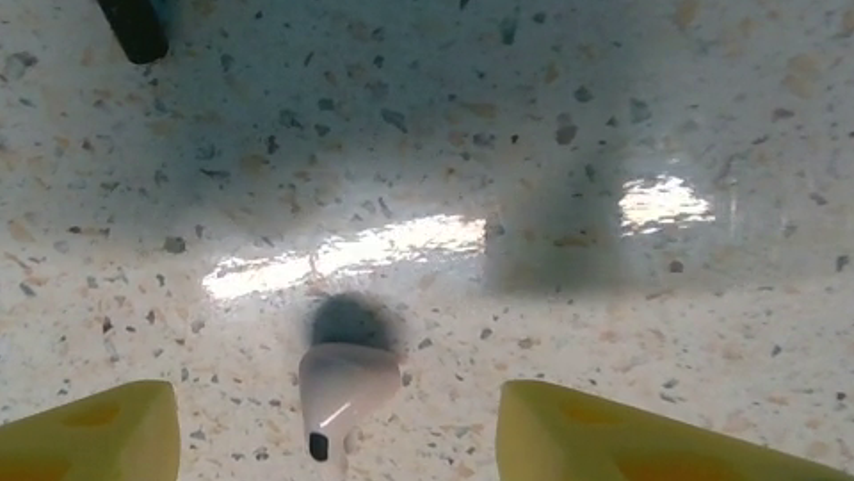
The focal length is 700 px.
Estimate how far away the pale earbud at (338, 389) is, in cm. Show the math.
Physical span: about 1.7 cm
Endpoints: (306, 439), (367, 347)
Apparent span = sqrt((367 - 306)^2 + (439 - 347)^2) = 110 px
Depth = focal length * physical span / apparent span = 700 * 1.7 / 110 = 10.8 cm
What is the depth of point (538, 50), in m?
0.092
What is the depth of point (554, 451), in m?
0.072
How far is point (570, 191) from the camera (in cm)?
9.9
